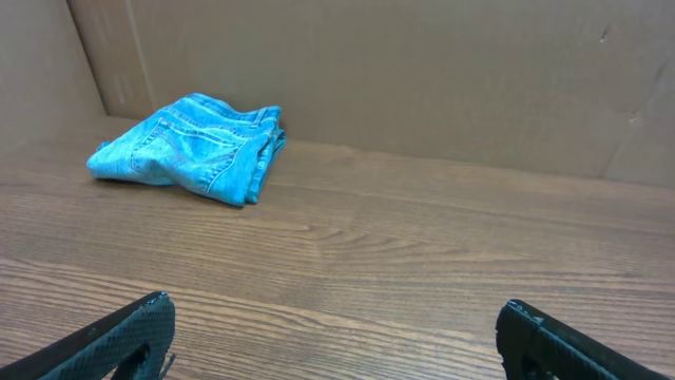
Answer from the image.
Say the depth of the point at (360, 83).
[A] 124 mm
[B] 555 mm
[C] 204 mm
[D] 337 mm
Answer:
B
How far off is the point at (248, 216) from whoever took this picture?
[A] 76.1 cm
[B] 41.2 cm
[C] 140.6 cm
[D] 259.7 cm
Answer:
B
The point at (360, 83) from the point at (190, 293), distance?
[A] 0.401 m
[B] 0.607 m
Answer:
A
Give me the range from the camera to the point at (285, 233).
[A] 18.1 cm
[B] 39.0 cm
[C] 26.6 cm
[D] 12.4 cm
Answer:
B
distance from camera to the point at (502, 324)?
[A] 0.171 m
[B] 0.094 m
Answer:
B
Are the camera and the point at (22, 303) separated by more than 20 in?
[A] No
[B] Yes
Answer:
A
